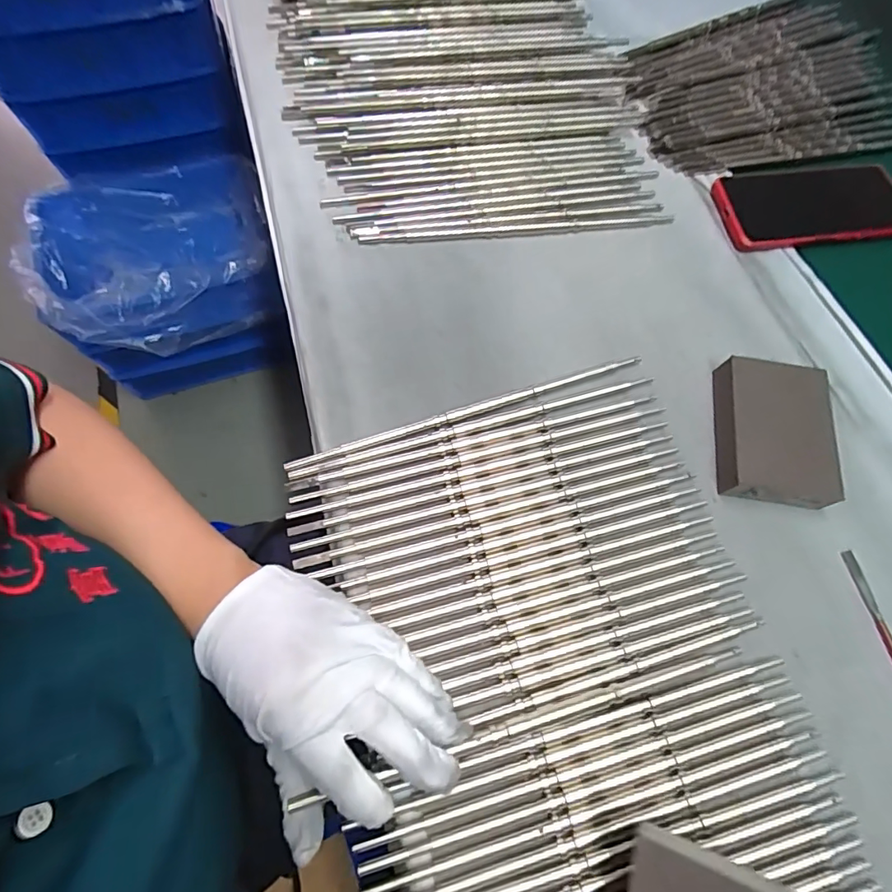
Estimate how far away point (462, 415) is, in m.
0.340
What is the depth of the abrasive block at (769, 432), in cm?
33.9
